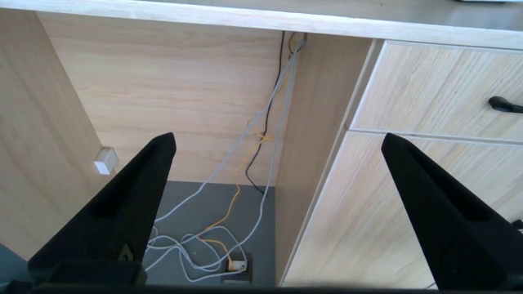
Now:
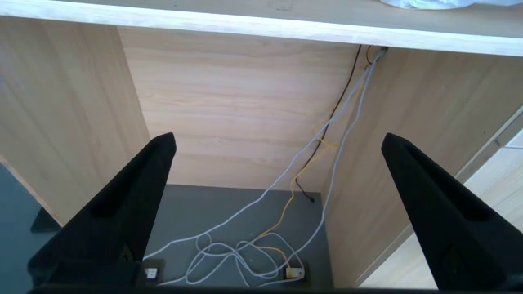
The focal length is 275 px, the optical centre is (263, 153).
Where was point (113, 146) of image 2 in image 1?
[40, 136]
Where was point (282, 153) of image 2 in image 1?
[228, 147]
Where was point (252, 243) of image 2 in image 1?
[198, 236]
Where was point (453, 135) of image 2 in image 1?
[327, 121]
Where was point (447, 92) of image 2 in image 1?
[327, 79]
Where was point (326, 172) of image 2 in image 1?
[276, 166]
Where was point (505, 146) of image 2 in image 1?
[349, 129]
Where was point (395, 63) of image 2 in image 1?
[308, 52]
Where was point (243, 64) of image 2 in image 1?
[171, 55]
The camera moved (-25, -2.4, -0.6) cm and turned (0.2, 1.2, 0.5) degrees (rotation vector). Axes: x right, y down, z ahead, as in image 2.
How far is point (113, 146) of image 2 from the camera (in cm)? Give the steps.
Same point in image 1: (40, 136)
Lens distortion: small
Corrected for the turn = (40, 136) rotated by (-0.2, -1.2, -0.5) degrees = (30, 139)
Disparity in x = 30 - 113 = -83 px
Pixels from centre = 30 - 263 = -233 px
Depth = (focal length * move right - pixels from centre * move ahead) / disparity = (275 * (-25) - (-233) * (-0.6)) / (-83) = (-6875 - 139.8) / (-83) = -7014.8 / (-83) = 84.5 cm
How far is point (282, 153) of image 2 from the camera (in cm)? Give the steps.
Same point in image 1: (228, 147)
Lens distortion: small
Corrected for the turn = (228, 147) rotated by (-0.2, -1.2, -0.5) degrees = (222, 148)
Disparity in x = 222 - 282 = -60 px
Pixels from centre = 222 - 263 = -41 px
Depth = (focal length * move right - pixels from centre * move ahead) / disparity = (275 * (-25) - (-41) * (-0.6)) / (-60) = (-6875 - 24.6) / (-60) = -6899.6 / (-60) = 115.0 cm
